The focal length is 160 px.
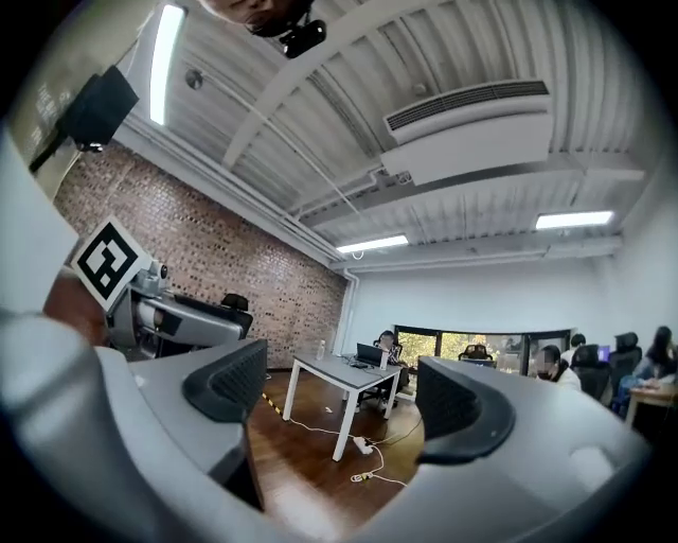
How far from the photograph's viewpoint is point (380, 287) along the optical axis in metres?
3.627

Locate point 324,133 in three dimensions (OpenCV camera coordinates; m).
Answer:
(-0.173, -1.429, 1.398)

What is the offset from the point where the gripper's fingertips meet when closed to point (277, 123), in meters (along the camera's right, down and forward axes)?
(-0.688, -1.623, 1.212)

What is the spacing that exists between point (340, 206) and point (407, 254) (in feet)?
4.694

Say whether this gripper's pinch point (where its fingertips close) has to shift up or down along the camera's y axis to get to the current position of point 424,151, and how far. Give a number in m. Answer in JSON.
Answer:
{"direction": "up", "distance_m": 1.053}

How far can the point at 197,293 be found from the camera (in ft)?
5.620

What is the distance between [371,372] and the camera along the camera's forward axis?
1.424 m

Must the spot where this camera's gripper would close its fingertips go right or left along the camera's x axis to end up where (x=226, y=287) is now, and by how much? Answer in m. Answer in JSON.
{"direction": "left", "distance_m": 1.658}

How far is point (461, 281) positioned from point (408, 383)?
219.4 cm

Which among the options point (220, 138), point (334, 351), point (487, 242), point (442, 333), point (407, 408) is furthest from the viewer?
point (334, 351)

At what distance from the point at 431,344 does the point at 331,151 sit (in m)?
3.571

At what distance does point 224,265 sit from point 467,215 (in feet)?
12.145

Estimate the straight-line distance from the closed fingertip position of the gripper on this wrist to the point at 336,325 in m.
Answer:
3.922

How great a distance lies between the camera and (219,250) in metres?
1.976

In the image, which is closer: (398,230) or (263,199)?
(263,199)

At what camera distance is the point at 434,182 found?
1503 mm

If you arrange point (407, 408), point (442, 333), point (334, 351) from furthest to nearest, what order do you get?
point (334, 351) > point (442, 333) > point (407, 408)

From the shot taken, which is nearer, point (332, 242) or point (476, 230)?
point (476, 230)

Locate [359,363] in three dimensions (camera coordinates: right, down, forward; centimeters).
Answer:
(22.0, 112.7, 172.6)

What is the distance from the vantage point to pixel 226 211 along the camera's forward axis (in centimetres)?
204.0

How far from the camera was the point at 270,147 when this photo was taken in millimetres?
1639

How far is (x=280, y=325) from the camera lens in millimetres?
2665

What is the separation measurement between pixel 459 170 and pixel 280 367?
3.793m

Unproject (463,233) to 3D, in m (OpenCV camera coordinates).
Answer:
(2.170, -0.606, 2.405)

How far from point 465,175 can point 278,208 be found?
2.439 m

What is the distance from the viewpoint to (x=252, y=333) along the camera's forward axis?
2.268 metres

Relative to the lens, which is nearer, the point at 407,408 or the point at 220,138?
the point at 220,138
